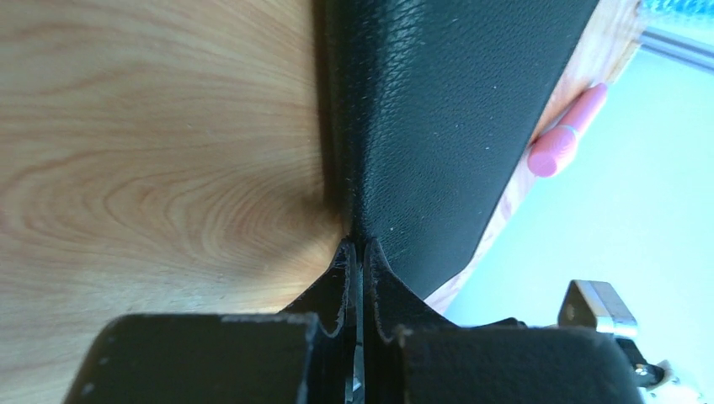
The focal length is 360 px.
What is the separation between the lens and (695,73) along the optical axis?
2.177 feet

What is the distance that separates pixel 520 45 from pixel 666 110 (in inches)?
28.97

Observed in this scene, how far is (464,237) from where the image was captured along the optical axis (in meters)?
0.239

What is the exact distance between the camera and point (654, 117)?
67.8cm

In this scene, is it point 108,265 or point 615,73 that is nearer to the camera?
point 108,265

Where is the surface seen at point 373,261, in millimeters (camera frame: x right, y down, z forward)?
(3, 18, 115)

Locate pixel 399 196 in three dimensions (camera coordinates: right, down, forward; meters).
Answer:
(0.014, -0.004, 0.147)

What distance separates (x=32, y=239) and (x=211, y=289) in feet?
0.180

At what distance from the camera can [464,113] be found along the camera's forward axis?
0.477 ft

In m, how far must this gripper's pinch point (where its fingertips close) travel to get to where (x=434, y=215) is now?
0.051

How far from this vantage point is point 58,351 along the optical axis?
8.4 cm

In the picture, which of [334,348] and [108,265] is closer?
[334,348]

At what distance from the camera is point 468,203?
0.206 meters

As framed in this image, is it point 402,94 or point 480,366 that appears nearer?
point 480,366

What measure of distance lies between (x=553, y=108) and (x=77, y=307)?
0.444m

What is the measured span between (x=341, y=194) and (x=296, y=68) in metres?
0.053

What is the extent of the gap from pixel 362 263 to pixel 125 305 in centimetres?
6.6

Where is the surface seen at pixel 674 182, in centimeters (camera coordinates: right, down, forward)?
(56.4, -4.2, 65.1)

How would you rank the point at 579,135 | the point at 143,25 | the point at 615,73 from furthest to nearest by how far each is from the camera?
the point at 615,73 → the point at 579,135 → the point at 143,25

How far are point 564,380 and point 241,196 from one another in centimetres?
9.0

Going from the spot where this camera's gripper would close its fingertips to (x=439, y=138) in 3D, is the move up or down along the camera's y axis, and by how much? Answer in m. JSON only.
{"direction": "up", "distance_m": 0.044}

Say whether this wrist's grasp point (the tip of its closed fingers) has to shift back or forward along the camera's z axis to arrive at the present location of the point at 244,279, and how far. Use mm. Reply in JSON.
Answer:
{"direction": "back", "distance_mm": 22}

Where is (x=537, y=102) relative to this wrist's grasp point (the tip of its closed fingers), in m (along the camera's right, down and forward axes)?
(0.095, -0.073, 0.044)

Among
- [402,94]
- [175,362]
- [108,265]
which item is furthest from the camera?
[402,94]

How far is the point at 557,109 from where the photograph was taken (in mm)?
431

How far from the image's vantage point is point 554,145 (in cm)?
40.5

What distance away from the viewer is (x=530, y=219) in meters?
0.736
